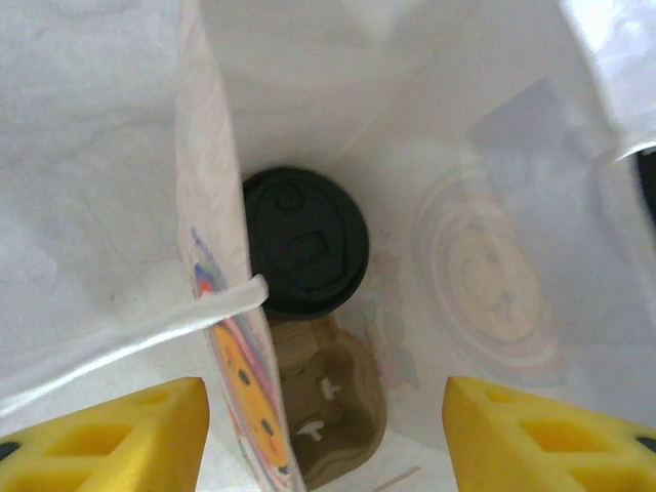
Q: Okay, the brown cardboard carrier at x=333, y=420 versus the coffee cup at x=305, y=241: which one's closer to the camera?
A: The coffee cup
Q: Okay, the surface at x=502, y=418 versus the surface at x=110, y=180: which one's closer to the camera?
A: The surface at x=502, y=418
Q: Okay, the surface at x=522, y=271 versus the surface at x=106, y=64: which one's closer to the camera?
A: The surface at x=522, y=271
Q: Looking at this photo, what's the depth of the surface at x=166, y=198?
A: Approx. 33.2 centimetres
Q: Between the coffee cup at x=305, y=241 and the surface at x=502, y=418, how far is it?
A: Approx. 15.4 centimetres
